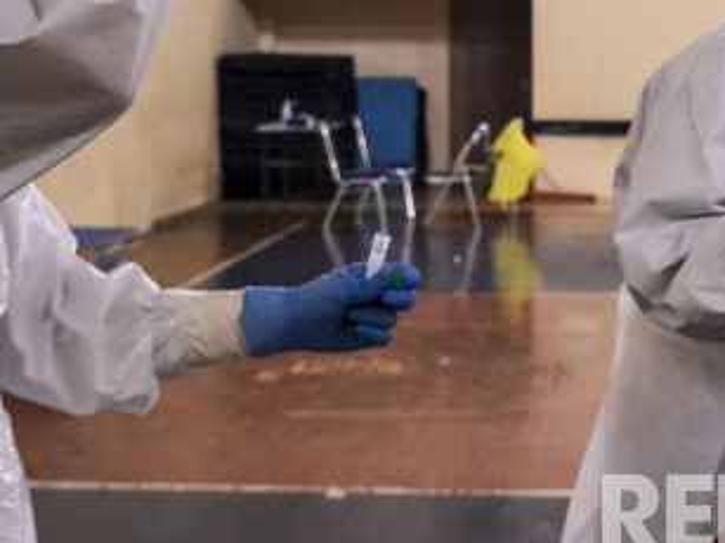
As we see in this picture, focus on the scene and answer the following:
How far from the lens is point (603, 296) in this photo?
6909mm

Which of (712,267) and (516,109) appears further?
(516,109)

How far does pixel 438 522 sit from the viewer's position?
12.1 feet

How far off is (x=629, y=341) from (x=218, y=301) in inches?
26.2

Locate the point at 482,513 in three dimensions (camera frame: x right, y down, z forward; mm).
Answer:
(342, 678, 3757)

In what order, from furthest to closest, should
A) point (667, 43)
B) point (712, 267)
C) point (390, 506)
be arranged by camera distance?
point (667, 43) → point (390, 506) → point (712, 267)

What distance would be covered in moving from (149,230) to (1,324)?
7878mm

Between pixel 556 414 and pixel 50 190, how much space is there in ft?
13.4

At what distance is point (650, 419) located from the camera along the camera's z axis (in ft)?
5.97

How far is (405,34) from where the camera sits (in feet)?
42.0

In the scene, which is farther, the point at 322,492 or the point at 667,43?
the point at 667,43

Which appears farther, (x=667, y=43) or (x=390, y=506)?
(x=667, y=43)

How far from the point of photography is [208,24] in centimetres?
1097

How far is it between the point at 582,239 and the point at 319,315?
24.9ft

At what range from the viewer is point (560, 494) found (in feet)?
12.8

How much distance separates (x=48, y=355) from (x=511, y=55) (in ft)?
38.1

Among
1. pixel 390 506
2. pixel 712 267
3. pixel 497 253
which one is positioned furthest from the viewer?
pixel 497 253

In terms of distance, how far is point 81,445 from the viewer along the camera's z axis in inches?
181

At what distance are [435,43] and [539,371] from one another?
25.8 ft

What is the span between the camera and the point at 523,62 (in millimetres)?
12785

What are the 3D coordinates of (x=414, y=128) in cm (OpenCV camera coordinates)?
(49, -132, 1221)

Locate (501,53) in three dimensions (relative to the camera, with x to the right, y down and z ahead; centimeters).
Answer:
(137, -214, 1284)

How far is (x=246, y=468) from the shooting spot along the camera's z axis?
13.9ft
